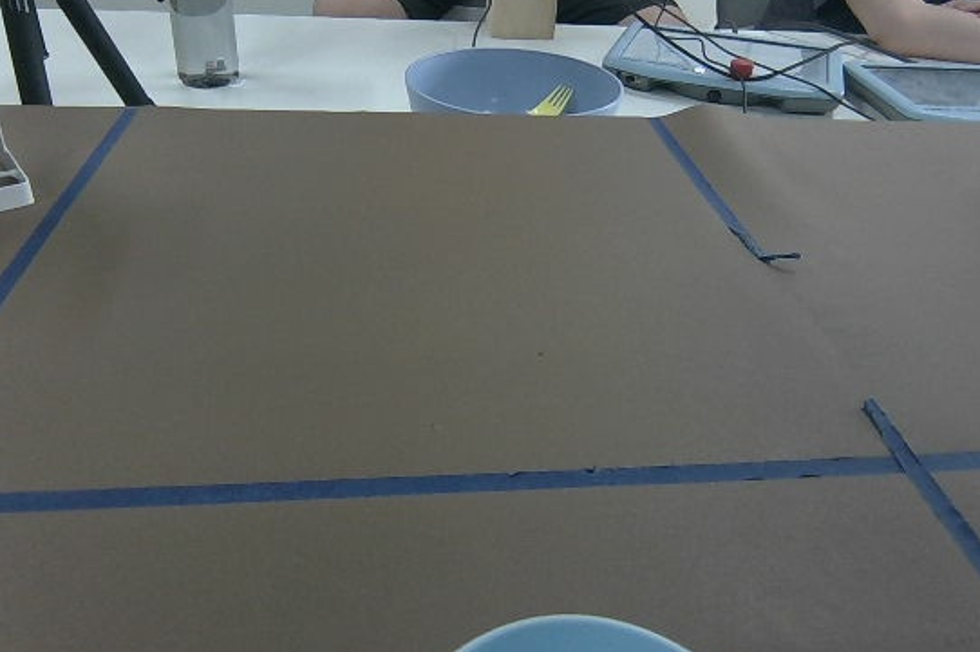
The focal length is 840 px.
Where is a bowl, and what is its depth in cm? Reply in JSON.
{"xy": [467, 80], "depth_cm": 81.9}
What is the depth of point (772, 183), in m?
0.585
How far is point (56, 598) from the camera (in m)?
0.270
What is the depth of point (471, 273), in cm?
45.6
